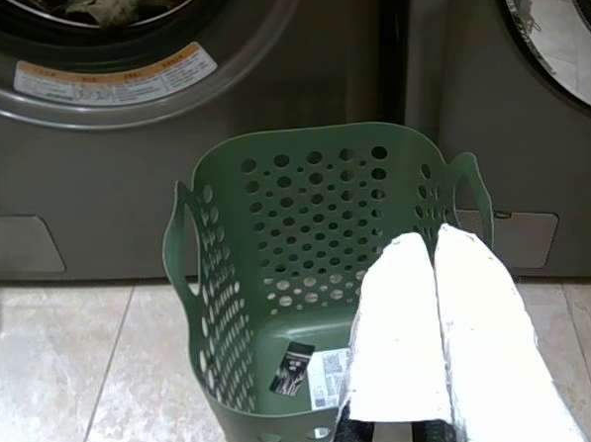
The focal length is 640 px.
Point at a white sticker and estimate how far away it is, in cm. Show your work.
Pixel: (149, 83)
Edges: (16, 89), (216, 67)
Size in the image = √((216 - 16)² + (89 - 67)²) = 201 px
Actual size ≈ 23.4 cm
Distance from the camera = focal length · actual size / size in the image = 640 · 23.4 / 201 = 74.5 cm
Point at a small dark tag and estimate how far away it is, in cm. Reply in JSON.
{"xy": [290, 375], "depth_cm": 88.3}
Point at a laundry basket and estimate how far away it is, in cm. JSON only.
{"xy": [303, 197], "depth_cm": 80.7}
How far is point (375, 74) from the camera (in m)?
0.80
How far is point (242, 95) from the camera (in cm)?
77.2
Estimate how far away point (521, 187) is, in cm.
86.9
